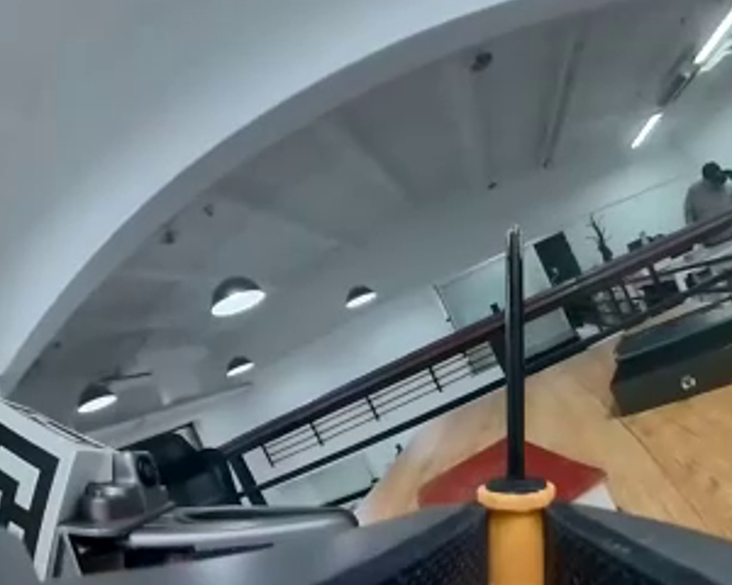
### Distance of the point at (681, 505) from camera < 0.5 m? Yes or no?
yes

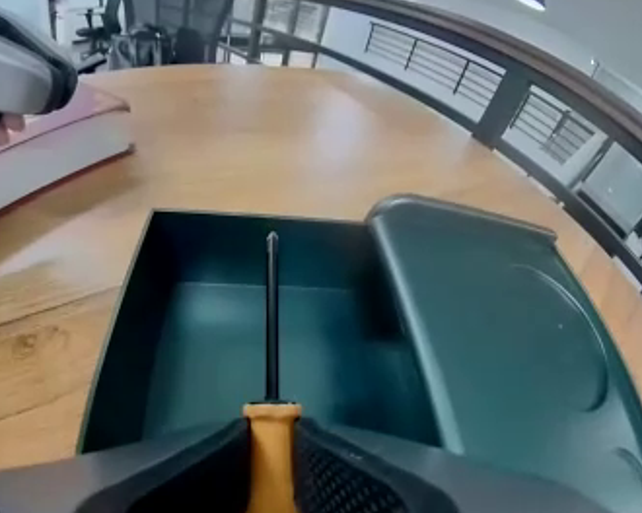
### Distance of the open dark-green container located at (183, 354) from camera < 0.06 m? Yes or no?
no

